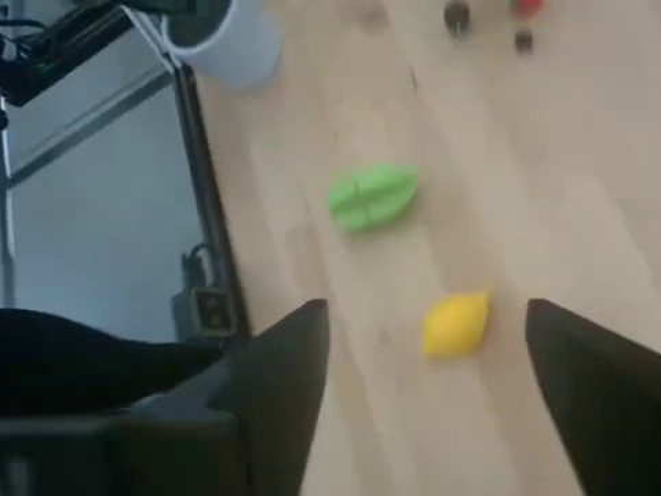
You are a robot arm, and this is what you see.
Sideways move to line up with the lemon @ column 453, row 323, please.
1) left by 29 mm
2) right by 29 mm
2
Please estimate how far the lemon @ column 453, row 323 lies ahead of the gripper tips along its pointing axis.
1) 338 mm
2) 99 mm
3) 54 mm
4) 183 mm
4
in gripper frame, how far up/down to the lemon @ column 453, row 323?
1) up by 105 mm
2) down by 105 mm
2
